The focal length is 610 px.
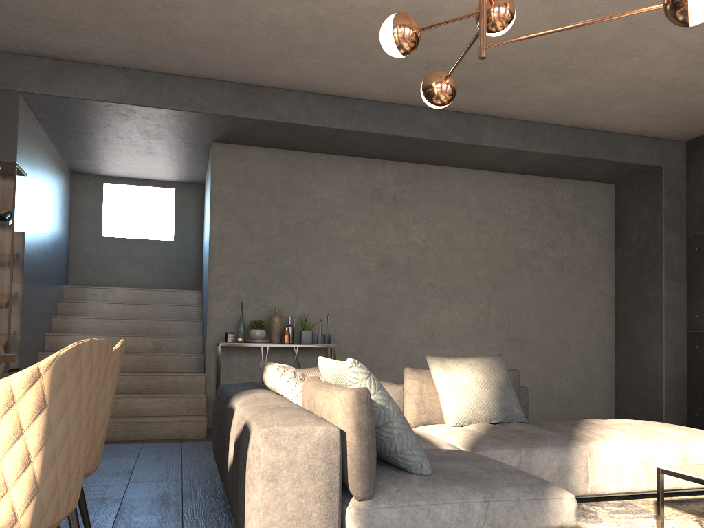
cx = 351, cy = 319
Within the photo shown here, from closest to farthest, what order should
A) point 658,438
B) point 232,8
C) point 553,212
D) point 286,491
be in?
point 286,491
point 658,438
point 232,8
point 553,212

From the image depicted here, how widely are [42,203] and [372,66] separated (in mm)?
3282

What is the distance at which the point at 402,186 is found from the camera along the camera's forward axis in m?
6.39

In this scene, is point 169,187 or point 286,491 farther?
point 169,187

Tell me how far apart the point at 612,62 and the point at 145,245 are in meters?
5.28

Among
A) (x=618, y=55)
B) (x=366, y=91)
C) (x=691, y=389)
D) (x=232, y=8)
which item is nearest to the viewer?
(x=232, y=8)

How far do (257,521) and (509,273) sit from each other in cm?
539

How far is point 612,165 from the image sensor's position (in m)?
6.39

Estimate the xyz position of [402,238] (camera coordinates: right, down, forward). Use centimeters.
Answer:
(53, -85, 637)

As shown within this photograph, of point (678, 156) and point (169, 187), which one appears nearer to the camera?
point (678, 156)

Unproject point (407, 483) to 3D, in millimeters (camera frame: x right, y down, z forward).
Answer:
(186, 551, 2042)

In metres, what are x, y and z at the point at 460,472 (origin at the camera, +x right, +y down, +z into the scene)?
(0.39, 0.55, 2.17)

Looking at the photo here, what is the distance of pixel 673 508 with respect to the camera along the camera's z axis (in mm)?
3106

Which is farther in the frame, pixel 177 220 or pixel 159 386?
pixel 177 220

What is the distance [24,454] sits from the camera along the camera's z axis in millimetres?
1287

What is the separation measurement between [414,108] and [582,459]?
376cm

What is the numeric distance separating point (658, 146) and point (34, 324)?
644 cm

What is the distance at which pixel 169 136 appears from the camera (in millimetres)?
5729

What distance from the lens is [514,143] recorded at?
593 cm

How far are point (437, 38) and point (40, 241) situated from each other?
3910mm

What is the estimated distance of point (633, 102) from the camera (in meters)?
5.49

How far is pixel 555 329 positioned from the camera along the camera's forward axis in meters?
6.83

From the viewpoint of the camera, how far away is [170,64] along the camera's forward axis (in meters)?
4.90
